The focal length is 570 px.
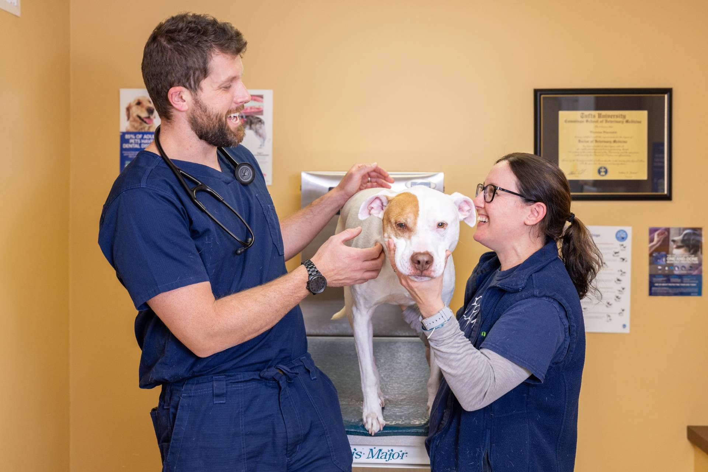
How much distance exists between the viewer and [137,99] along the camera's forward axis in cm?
255

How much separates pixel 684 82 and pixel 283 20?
1.77 m

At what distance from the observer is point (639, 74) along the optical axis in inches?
98.3

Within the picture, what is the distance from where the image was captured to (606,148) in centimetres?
251

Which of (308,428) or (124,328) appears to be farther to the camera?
(124,328)

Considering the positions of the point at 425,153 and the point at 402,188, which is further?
the point at 425,153

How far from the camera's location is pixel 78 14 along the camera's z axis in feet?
8.29

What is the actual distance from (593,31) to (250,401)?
7.06 ft

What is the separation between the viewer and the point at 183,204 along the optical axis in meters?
1.31

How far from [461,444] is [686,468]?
5.73ft

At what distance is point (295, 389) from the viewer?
1406 mm

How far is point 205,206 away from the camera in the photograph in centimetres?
134

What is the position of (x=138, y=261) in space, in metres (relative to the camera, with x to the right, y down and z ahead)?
(-0.46, 0.05, 1.22)

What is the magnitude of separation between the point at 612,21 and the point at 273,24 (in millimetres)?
1481

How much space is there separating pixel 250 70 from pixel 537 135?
1.29 metres

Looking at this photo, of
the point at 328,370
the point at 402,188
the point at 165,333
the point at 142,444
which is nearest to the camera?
the point at 165,333

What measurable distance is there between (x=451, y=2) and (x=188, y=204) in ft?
5.68

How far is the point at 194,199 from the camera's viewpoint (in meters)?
1.30

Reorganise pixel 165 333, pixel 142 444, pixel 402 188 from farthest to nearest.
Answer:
pixel 142 444 > pixel 402 188 > pixel 165 333

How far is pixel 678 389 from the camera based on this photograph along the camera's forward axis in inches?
98.9

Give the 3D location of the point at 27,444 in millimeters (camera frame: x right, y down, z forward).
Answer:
(-1275, 814, 2232)

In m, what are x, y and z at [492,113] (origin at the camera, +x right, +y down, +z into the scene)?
(0.61, -0.54, 2.53)
